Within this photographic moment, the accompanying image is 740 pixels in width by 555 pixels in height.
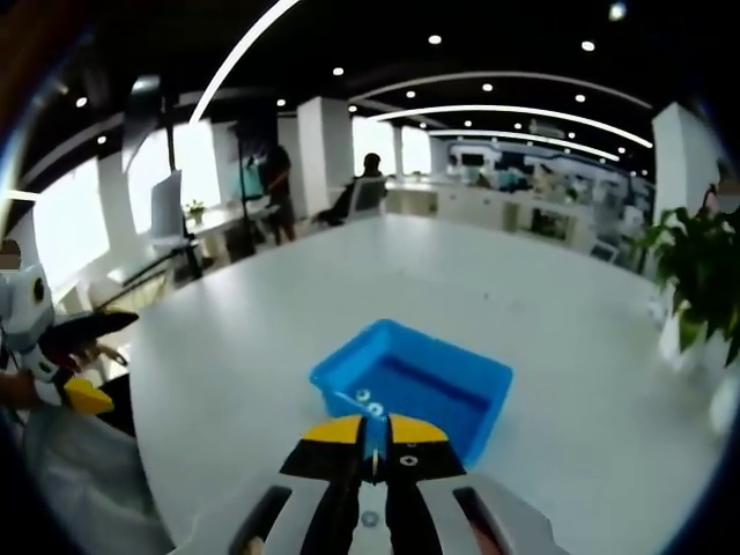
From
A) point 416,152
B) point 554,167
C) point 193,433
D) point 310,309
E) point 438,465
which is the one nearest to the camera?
point 438,465

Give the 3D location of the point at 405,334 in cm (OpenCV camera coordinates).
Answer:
(3.8, 4.9, 28.5)

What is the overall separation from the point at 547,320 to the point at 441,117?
597.9 cm

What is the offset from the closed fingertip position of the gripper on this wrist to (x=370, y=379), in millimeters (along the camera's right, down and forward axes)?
(-7, 42, 155)

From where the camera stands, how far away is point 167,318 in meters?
0.422

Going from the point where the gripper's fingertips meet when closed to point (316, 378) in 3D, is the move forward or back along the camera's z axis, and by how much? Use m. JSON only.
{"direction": "forward", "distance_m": 0.094}

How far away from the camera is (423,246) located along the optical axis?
706mm

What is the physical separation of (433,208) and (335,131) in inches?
79.11

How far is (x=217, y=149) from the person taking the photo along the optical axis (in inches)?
114.48

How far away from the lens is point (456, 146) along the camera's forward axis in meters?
4.734

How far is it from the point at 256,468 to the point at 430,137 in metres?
6.167

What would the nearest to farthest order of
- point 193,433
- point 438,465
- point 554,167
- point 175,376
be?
point 438,465
point 193,433
point 175,376
point 554,167

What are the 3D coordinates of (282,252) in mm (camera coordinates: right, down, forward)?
(-292, -134, 748)

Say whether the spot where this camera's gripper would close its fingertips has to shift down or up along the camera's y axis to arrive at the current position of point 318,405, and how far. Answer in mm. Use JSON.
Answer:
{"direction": "down", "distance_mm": 65}

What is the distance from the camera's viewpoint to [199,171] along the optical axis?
9.269 feet

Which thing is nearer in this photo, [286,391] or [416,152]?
[286,391]

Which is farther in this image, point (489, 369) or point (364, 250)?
point (364, 250)

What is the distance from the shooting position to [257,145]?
134.0cm

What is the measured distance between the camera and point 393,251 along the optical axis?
0.681m

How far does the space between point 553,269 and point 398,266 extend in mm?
437

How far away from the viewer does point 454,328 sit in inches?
14.21

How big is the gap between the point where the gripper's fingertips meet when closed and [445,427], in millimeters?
136

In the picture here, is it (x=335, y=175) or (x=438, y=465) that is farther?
(x=335, y=175)

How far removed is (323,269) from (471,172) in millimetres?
5086

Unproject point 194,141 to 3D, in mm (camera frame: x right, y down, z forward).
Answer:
(-2823, -2417, 2521)

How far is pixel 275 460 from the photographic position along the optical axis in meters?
0.185

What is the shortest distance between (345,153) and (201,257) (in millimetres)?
2898
